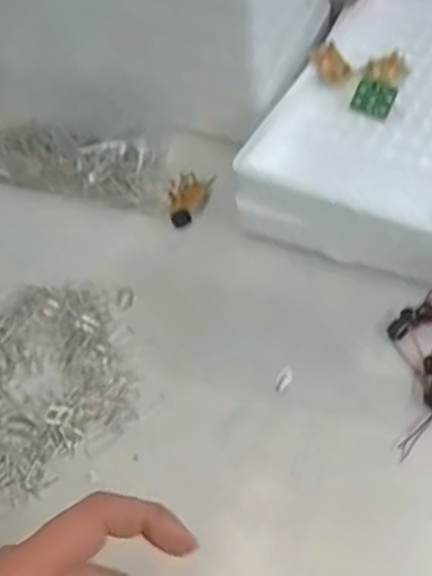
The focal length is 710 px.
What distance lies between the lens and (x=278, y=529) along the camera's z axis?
0.37 metres

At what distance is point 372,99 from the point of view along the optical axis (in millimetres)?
480

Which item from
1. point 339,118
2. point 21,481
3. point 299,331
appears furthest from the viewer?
point 339,118

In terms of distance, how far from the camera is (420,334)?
42.6 centimetres

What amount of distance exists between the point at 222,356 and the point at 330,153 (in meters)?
0.16

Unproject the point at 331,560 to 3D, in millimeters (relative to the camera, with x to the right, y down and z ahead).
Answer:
(60, 142, 359)

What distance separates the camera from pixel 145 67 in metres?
0.51

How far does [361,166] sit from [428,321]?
0.11 m

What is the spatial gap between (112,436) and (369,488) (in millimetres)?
149

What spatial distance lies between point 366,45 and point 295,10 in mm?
59

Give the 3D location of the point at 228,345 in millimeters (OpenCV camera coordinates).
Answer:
(8, 36, 441)

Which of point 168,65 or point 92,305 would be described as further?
point 168,65

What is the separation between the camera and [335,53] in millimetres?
497

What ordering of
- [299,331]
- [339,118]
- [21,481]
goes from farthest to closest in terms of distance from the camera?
[339,118]
[299,331]
[21,481]

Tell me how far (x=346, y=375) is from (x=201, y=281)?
0.386 feet

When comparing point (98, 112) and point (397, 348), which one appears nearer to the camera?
point (397, 348)

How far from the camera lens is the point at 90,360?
441 mm

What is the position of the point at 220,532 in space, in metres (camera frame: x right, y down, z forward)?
(0.003, 0.130, 0.374)

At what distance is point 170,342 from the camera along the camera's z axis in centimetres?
45.1

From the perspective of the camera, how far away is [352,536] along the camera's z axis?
0.36 meters

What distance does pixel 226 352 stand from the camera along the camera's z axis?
1.436ft

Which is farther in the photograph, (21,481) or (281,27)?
(281,27)

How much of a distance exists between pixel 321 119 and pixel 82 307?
205mm
